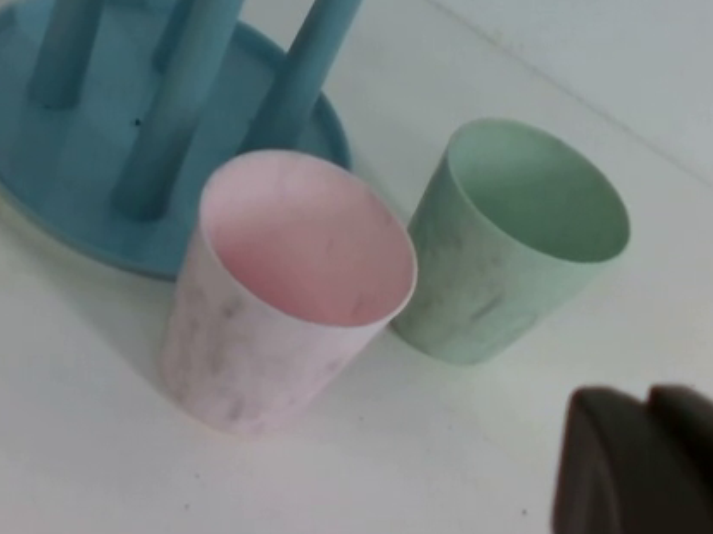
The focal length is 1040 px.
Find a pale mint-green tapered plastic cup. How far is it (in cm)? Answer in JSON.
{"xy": [512, 241], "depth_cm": 38.0}
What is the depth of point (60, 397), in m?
0.37
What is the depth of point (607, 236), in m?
0.42
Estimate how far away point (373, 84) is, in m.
0.58
